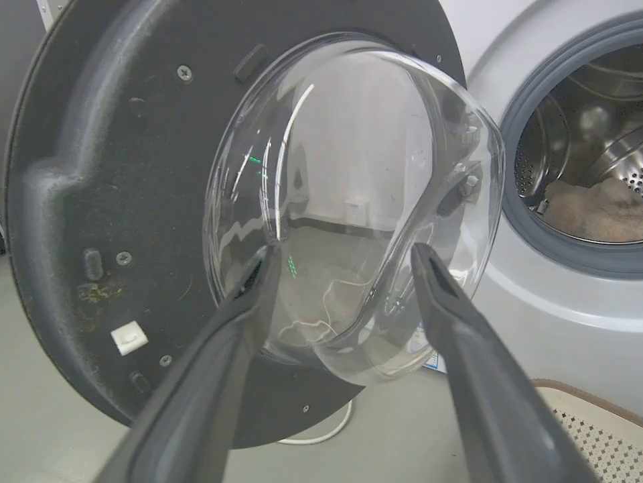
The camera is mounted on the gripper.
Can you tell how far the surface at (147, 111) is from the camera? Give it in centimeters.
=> 17.7 cm
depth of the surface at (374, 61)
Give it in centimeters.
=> 21.9 cm
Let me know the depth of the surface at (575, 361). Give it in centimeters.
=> 50.2 cm
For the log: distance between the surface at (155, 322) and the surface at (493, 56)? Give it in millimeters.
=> 482 mm
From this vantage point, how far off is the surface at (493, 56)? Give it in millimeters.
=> 402 mm
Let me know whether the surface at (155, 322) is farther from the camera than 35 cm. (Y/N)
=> N
